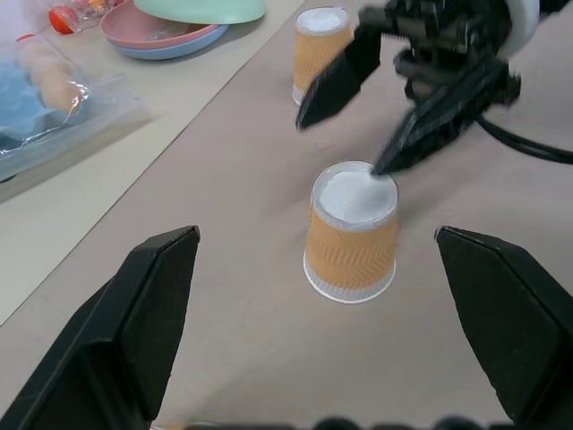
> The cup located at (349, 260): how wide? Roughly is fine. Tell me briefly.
0.05 m or so.
